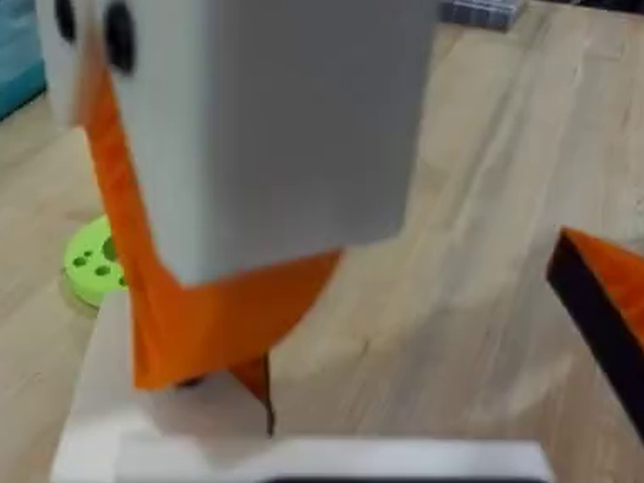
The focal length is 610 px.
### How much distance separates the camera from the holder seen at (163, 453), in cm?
approximately 9.6 centimeters

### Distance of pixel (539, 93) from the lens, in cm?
approximately 66.0 centimeters

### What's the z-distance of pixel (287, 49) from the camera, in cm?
approximately 7.5 centimeters

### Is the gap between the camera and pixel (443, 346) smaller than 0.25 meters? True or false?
false

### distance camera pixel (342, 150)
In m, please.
approximately 0.086 meters

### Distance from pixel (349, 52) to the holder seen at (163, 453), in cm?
approximately 6.7 centimeters

